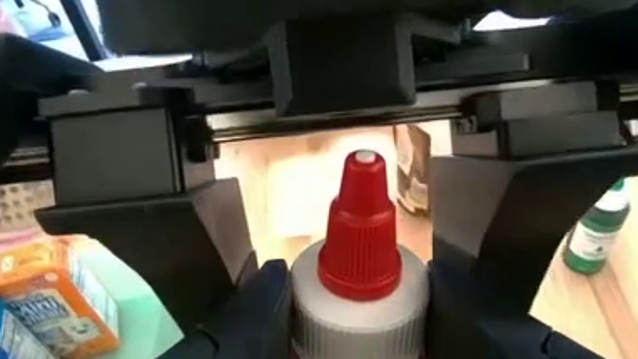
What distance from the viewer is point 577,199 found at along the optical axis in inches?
3.88

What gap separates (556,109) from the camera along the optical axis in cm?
10.4

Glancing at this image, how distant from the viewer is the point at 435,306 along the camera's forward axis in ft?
0.301

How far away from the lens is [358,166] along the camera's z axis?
88mm

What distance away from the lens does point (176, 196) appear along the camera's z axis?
0.093 metres

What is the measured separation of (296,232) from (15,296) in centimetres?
25.1

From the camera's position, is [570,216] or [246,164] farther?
[246,164]

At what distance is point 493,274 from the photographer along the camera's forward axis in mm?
108

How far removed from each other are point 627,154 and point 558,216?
0.016 metres

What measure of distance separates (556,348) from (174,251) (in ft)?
0.213

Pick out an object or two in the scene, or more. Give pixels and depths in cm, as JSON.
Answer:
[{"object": "red-capped sauce bottle", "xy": [353, 246], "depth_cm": 9.2}]

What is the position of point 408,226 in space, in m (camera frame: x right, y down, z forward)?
(0.086, 0.045, 0.524)

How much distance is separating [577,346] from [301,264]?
4.9 cm

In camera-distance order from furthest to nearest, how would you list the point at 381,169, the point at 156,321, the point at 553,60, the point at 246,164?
the point at 246,164
the point at 156,321
the point at 553,60
the point at 381,169

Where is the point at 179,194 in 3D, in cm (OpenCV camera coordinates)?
(-2.5, 0.3, 9.5)

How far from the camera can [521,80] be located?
0.359ft

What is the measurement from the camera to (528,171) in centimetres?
9.4

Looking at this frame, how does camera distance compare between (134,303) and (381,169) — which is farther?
(134,303)
